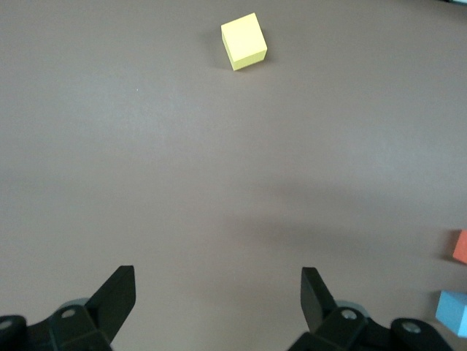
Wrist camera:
The yellow block sits on which side of the fingers, left or right?
Right

by how far is the yellow block above or below the gripper axis in the wrist cam image
Answer in cm.
Up: 27.3 cm

I need the approach-axis distance from the fingertips to the yellow block. Answer in cm.
About 33.3 cm

